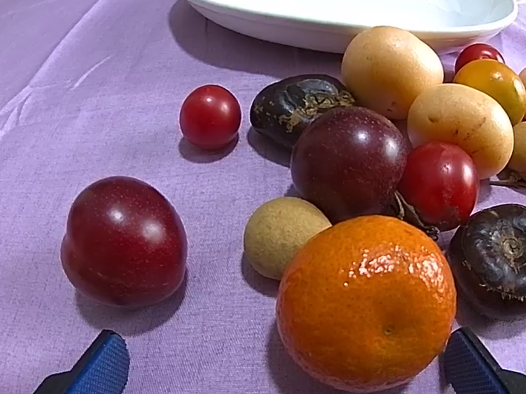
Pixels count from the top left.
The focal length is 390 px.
- Where would the plum land, bottom or top, once the image is given a quarter-turn clockwise?
a: bottom
b: top
- b: top
- Listing them right to left as the camera sees them, which should I name first, the orange at x=367, y=301 or the plum?
a: the plum
b: the orange
- b: the orange
- If the picture stays fixed, which way must the frame move to put the purple cloth at x=1, y=95 in the centre, left or right?
a: right
b: left
- b: left
